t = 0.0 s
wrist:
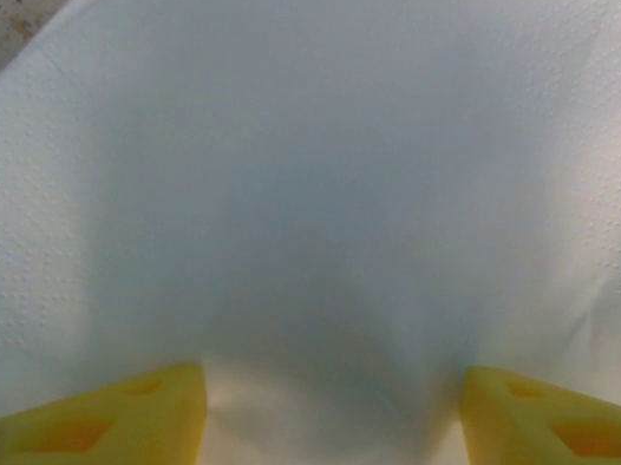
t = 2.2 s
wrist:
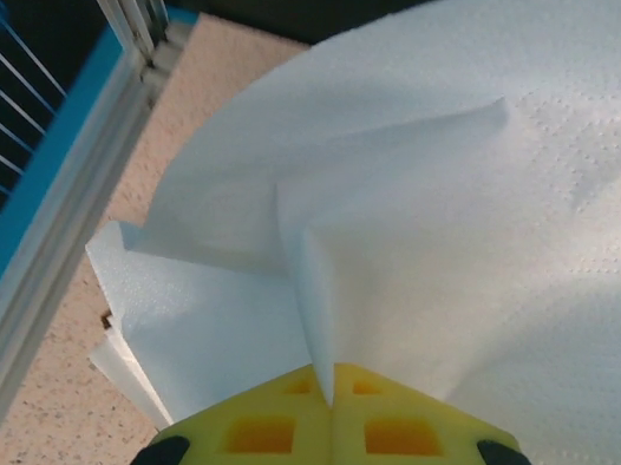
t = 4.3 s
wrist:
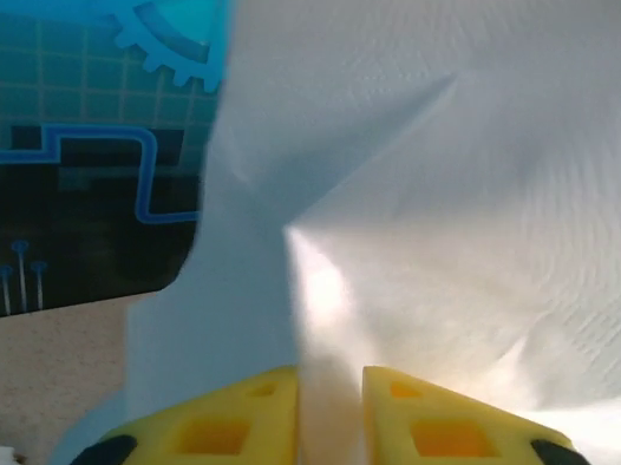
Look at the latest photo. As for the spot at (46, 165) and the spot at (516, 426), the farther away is the spot at (46, 165).
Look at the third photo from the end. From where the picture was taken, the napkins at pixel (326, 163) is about 8.2 cm away.
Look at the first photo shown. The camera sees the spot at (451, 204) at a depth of 8.4 cm.
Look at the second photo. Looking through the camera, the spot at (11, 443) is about 30.6 cm away.
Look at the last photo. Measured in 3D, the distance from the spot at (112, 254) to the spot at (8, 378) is 18.7 cm.
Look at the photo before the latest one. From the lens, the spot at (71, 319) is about 32.9 cm away.
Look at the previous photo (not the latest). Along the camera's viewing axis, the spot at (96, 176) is 38.7 cm out.
